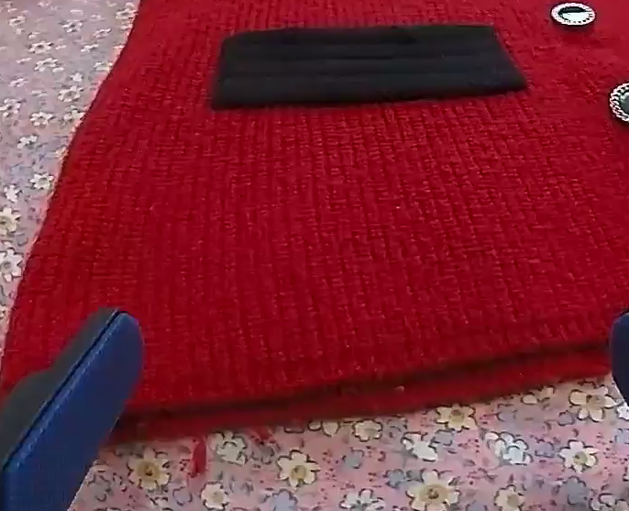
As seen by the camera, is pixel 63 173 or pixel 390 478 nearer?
pixel 390 478

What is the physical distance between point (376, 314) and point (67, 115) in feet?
0.474

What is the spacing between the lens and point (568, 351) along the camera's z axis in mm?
136

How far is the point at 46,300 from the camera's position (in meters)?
0.141

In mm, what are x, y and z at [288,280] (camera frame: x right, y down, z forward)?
(-7, 7, 148)

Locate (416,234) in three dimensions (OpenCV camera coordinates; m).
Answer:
(0.029, -0.006, 0.157)

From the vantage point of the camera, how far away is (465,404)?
0.438ft

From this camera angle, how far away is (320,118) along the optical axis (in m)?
0.186

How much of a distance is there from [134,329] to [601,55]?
0.217 m

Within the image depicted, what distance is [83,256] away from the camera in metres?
0.151

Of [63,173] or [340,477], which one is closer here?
[340,477]

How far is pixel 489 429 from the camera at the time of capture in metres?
0.129

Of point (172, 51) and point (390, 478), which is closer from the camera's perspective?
point (390, 478)

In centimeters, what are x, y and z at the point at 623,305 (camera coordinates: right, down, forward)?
(8.7, 1.8, 14.1)

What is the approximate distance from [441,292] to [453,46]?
11.6 centimetres

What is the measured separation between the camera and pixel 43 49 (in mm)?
228

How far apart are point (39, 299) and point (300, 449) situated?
8.0 cm

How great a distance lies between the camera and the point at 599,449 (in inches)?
4.83

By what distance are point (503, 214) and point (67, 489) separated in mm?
138

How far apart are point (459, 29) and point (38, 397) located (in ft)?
0.697

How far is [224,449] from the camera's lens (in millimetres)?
128
